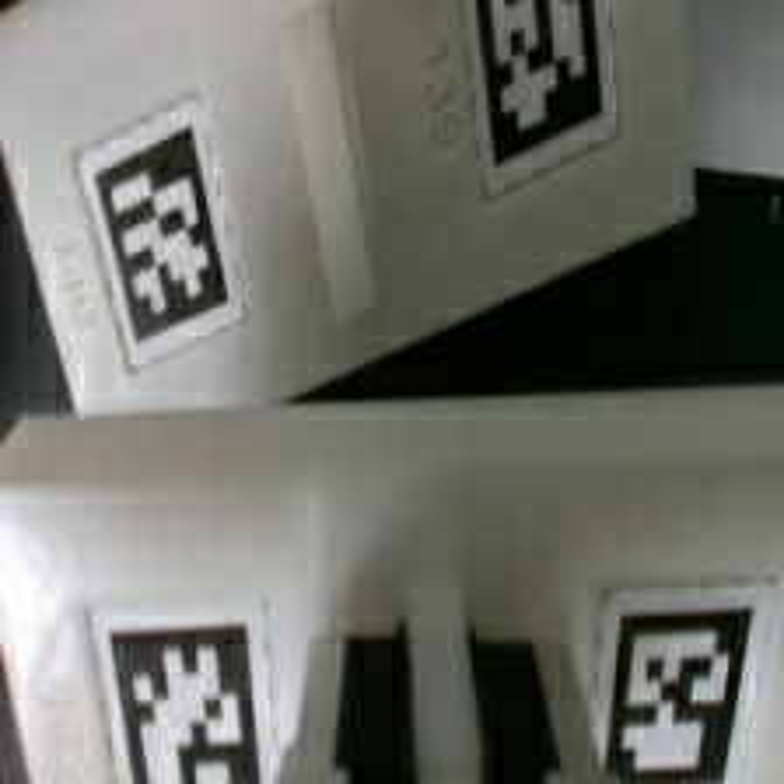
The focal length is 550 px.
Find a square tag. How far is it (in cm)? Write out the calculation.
Location: (152, 190)
Opposite edges: (102, 248), (225, 217)
Apparent size = √((225 - 102)² + (248 - 217)²) = 127 px
True size ≈ 2.4 cm
Depth = focal length × true size / apparent size = 550 × 2.4 / 127 = 10.4 cm
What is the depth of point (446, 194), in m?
0.103
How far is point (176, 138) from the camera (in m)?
0.104
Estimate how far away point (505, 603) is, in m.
0.076
